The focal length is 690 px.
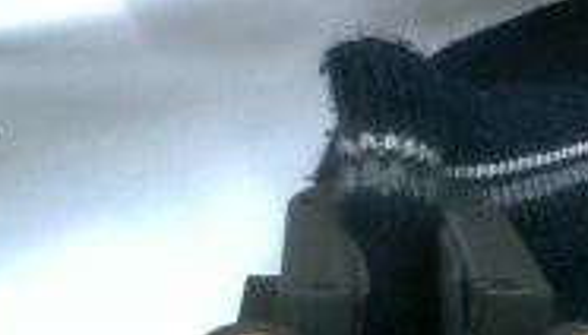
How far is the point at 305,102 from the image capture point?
185 mm

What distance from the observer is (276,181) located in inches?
6.61

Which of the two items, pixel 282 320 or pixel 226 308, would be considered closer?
pixel 282 320

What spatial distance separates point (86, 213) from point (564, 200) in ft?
0.355

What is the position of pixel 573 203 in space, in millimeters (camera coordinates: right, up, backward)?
(50, -6, -119)

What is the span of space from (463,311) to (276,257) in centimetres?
7.4

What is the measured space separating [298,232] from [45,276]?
82 mm

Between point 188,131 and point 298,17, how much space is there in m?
0.055

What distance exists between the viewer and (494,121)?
0.132m

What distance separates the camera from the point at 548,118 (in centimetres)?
13.6

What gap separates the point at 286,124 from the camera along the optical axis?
7.11 inches

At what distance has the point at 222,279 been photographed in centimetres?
15.0

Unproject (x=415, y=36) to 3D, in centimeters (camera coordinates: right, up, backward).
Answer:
(3.5, 3.7, -19.9)

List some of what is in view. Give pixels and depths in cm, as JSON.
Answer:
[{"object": "striped hem", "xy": [380, 140], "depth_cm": 10.4}]

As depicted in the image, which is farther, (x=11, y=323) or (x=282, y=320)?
(x=11, y=323)

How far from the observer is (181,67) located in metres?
0.201

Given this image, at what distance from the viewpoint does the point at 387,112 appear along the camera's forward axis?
109mm
